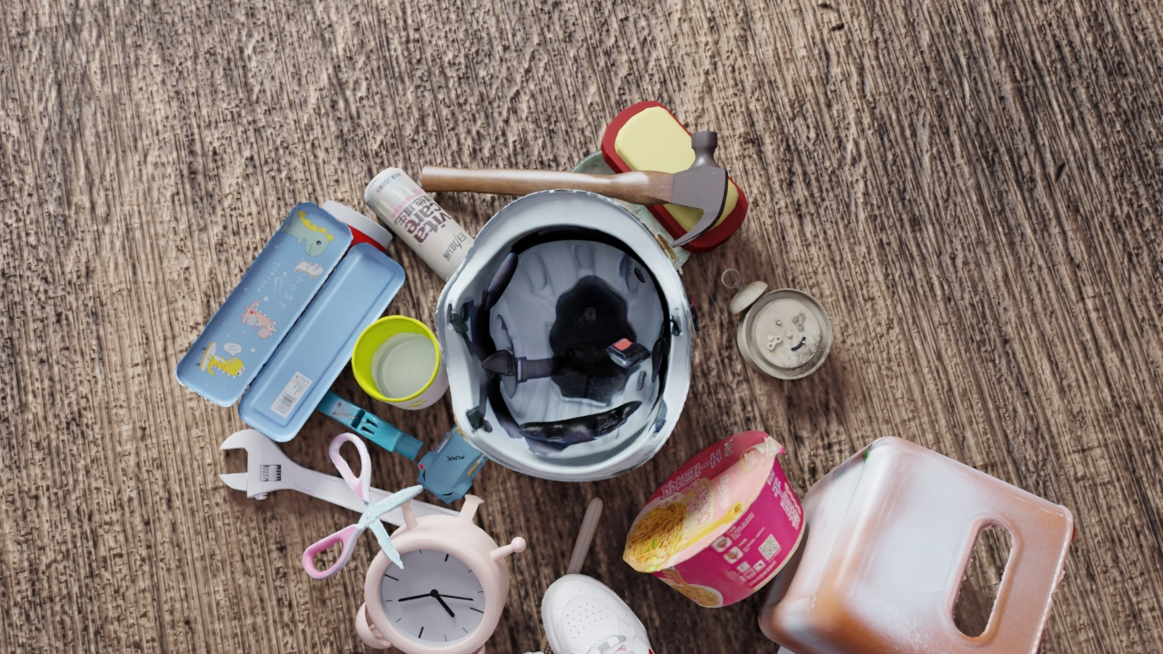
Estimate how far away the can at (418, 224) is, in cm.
88.0
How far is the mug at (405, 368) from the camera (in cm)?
82.8
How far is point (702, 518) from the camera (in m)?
0.750
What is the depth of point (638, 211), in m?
0.876
